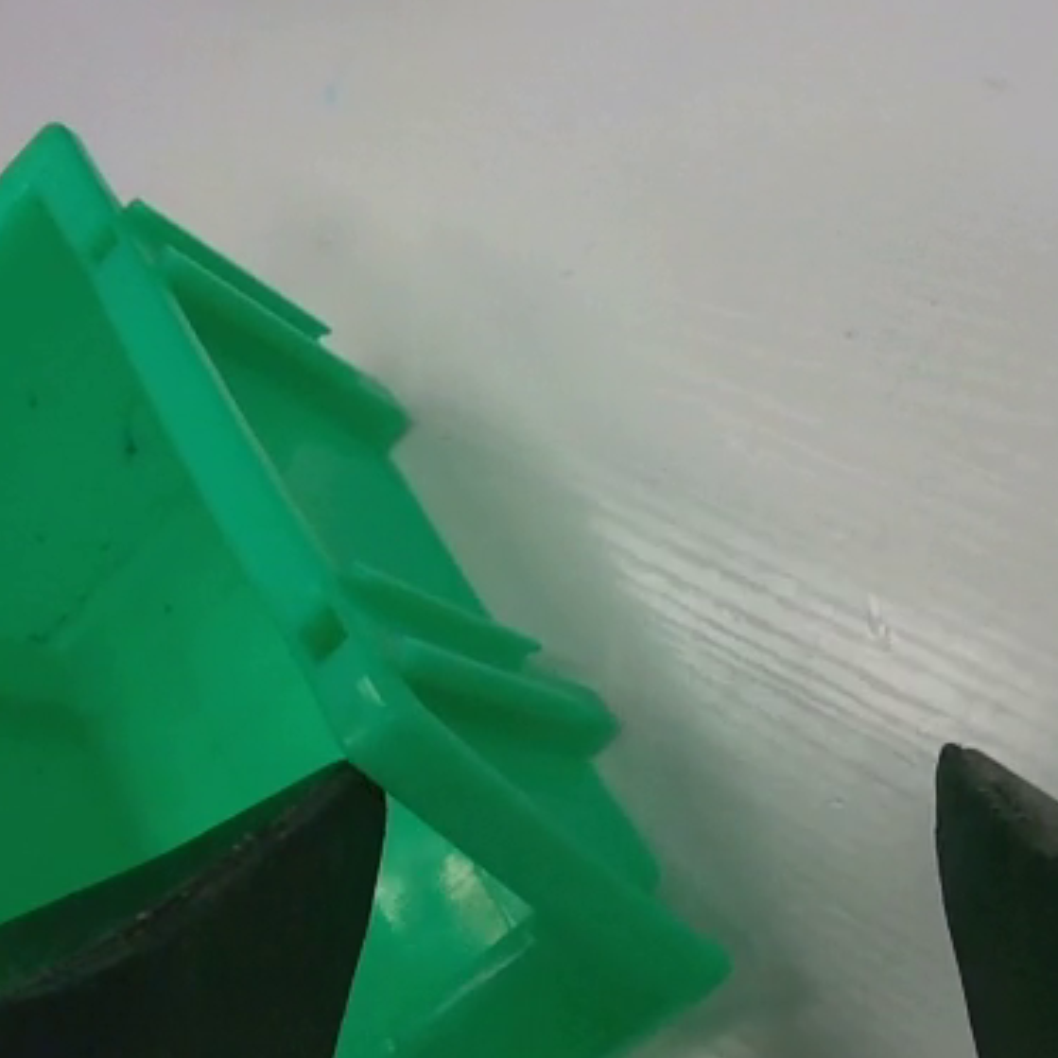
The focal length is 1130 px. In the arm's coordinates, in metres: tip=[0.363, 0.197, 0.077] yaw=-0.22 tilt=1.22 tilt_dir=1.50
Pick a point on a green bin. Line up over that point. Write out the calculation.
Green bin: pixel (66, 599)
Spot straight below the gripper: (782, 831)
Offset right in the picture ~ -0.165 m
Offset up in the picture ~ 0.061 m
Picture right, in the arm's axes = (cos(yaw), sin(yaw)) = (cos(-0.22), sin(-0.22)) = (0.976, -0.218)
Picture up, in the arm's axes = (-sin(yaw), cos(yaw)) = (0.218, 0.976)
Move = offset right * picture right + offset up * picture up = -0.165 * (0.976, -0.218) + 0.061 * (0.218, 0.976) = (-0.148, 0.096) m
New position = tip + move = (0.363, 0.197) + (-0.148, 0.096) = (0.215, 0.293) m
Length of the move = sqrt((-0.148)**2 + 0.096**2) = 0.176 m
Already lined up (within 0.02 m)? 0.176 >= 0.02, so no
